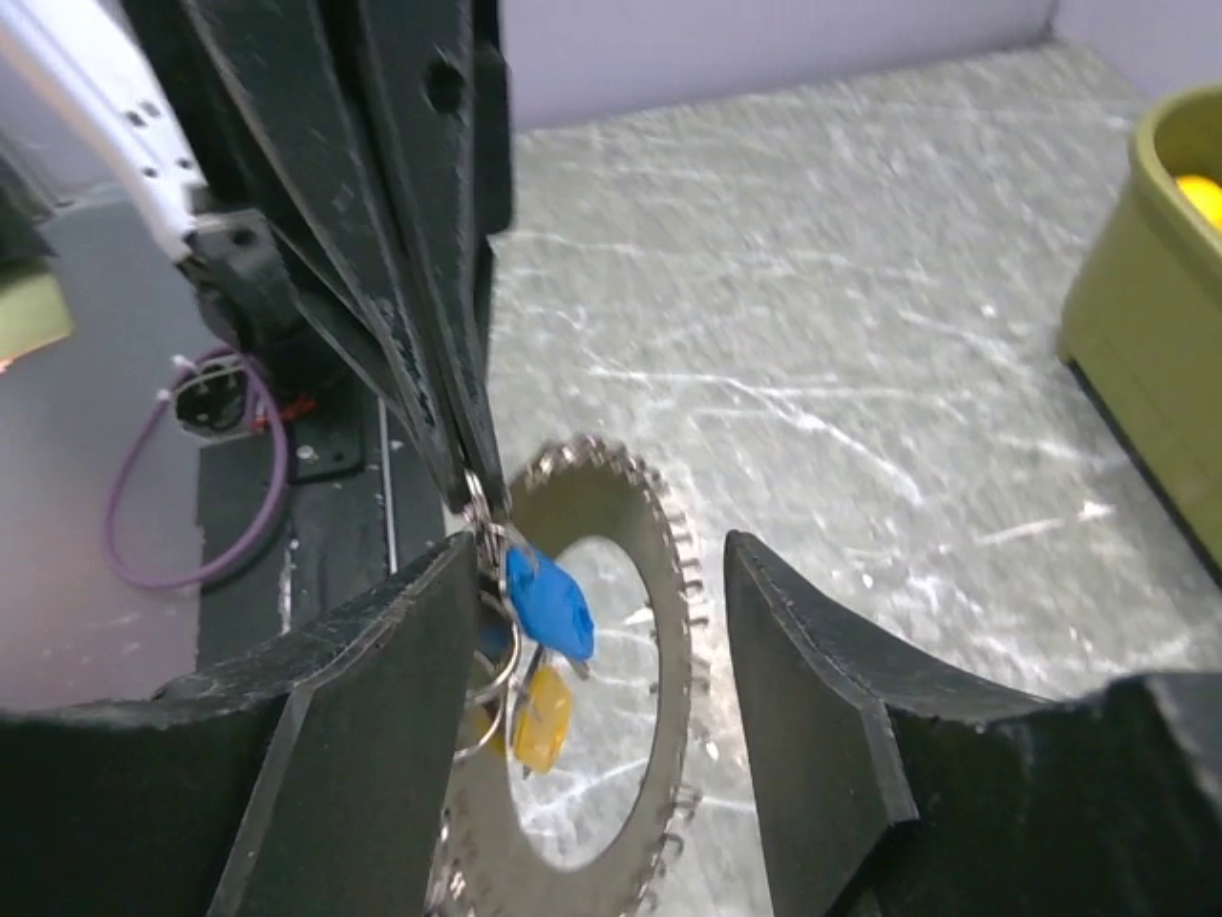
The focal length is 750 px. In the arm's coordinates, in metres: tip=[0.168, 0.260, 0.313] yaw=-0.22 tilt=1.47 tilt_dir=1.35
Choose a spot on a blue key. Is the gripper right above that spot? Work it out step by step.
Blue key: pixel (550, 602)
Spot straight below the gripper: (640, 807)
Offset right in the image ~ -0.012 m
Offset up in the image ~ -0.003 m
Image right, in the arm's axes = (cos(yaw), sin(yaw)) = (cos(-0.22), sin(-0.22)) = (0.976, -0.218)
Image up, in the arm's axes = (-sin(yaw), cos(yaw)) = (0.218, 0.976)
Move = offset right * image right + offset up * image up = -0.012 * (0.976, -0.218) + (-0.003) * (0.218, 0.976) = (-0.012, 0.000) m
Goal = tip + move = (0.168, 0.260) + (-0.012, 0.000) = (0.156, 0.260) m
Length of the move = sqrt((-0.012)**2 + 0.000**2) = 0.012 m
Lined up (within 0.02 m)? 0.012 < 0.02, so yes
